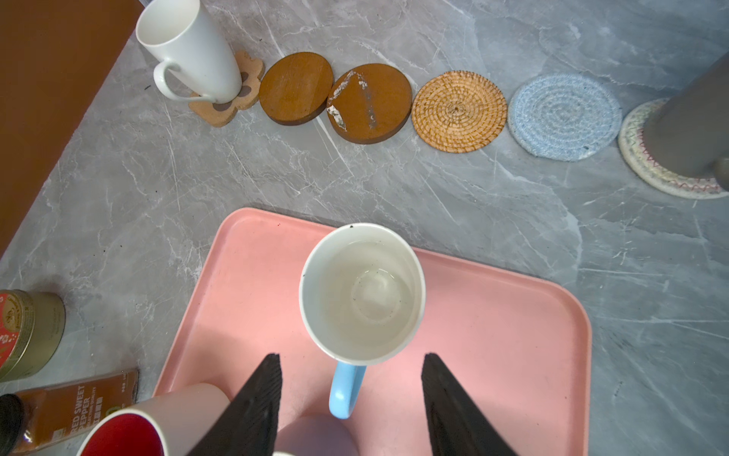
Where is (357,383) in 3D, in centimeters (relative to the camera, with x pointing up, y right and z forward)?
(-10.4, 0.1, 17.5)

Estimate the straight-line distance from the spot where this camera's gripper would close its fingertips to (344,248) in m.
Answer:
0.103

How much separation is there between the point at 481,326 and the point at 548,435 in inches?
3.40

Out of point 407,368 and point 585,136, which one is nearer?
point 407,368

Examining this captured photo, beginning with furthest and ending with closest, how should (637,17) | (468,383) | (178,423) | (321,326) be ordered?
(637,17) > (468,383) > (178,423) > (321,326)

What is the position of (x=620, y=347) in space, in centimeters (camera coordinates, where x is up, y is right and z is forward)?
(-10.0, 22.5, 21.6)

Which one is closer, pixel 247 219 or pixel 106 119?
pixel 247 219

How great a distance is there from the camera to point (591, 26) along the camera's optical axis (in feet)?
1.017

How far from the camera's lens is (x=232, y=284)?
0.294 metres

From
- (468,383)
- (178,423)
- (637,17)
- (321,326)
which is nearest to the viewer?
(321,326)

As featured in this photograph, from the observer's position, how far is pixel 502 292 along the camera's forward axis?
241 mm

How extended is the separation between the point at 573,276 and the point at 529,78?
218 mm

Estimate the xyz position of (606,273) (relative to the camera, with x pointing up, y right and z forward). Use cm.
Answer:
(-4.5, 23.0, 23.3)

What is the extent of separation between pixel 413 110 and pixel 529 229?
0.179 metres

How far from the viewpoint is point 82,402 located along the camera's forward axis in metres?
0.234

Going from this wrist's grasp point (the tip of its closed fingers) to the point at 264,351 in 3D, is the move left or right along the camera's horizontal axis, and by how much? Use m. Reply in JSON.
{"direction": "left", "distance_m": 0.093}

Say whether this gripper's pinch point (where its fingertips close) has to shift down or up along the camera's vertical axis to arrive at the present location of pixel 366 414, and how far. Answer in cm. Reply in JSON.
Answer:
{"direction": "down", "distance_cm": 11.5}

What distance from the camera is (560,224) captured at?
0.828 feet

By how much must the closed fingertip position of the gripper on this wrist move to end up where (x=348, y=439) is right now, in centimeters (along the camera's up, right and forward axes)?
(-12.6, -0.5, 12.6)

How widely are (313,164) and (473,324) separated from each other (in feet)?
0.796

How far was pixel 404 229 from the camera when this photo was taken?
0.280 m

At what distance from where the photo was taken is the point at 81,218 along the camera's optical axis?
1.221 feet

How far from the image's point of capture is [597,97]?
0.276m

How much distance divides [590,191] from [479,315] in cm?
16.4

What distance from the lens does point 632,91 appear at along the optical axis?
278 mm

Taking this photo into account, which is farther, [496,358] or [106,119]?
[106,119]

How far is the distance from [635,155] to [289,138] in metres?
0.378
